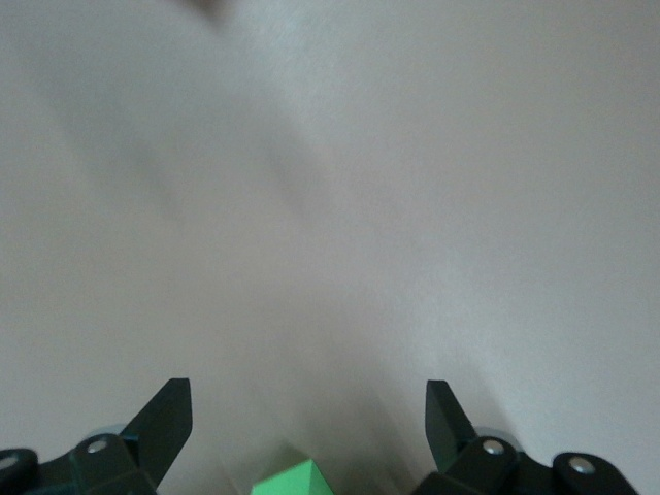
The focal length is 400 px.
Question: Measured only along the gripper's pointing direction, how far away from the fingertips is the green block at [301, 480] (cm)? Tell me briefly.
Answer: The gripper's remaining advance to be level with the green block at [301, 480] is 15.2 centimetres.

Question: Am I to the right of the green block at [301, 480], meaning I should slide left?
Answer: yes

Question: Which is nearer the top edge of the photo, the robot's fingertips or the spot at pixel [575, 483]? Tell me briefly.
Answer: The robot's fingertips are nearer the top of the photo than the spot at pixel [575, 483].

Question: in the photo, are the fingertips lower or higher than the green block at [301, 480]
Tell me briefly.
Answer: In the photo, the fingertips appear higher than the green block at [301, 480].

